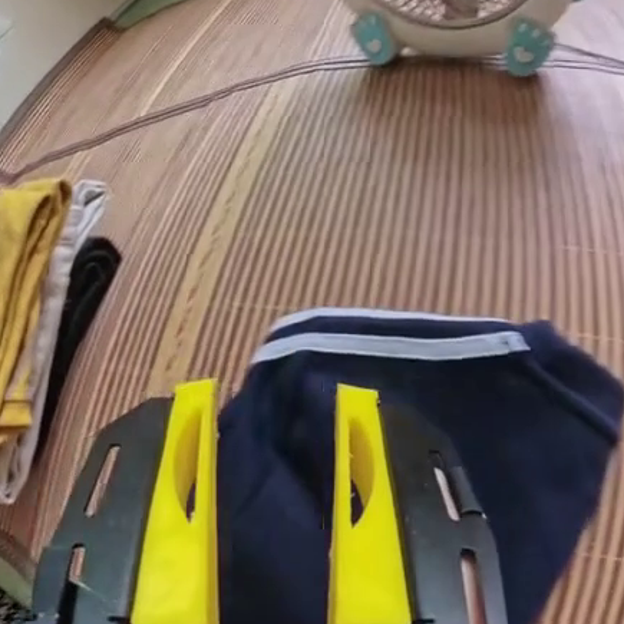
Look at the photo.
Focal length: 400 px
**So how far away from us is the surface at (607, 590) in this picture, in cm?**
16.9 cm

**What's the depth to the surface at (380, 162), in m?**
0.412 m

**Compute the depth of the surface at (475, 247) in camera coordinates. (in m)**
0.332 m

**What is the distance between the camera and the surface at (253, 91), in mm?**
574 mm

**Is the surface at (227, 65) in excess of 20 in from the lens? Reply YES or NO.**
YES

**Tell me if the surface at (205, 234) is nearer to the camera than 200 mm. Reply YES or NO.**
NO

